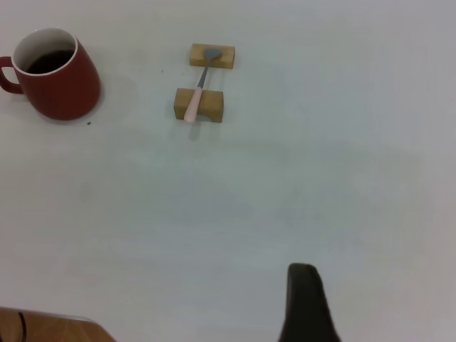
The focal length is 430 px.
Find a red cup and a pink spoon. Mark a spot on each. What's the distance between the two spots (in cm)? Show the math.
Red cup: at (60, 81), depth ≈ 51.5 cm
Pink spoon: at (197, 93), depth ≈ 54.4 cm
Offset in the image plane ≈ 15.9 cm
Depth offset = 54.4 - 51.5 = 2.9 cm
Distance = √(offset in the image plane² + depth offset²) = √(15.9² + 2.9²) = 16.2 cm
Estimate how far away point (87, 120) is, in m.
0.571
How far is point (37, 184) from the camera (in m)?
0.526
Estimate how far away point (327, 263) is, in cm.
47.9
